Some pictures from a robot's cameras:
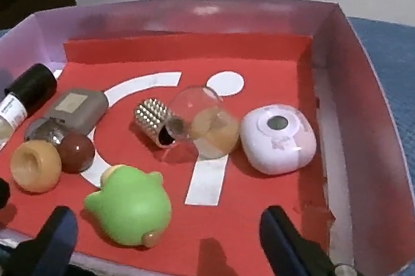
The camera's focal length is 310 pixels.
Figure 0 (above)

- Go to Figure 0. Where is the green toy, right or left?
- Left
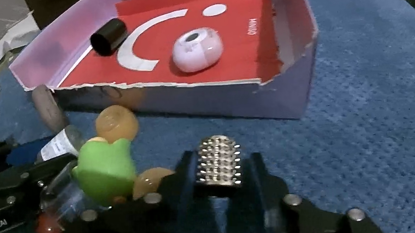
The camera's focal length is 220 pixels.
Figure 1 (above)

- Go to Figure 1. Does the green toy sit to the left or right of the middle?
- Left
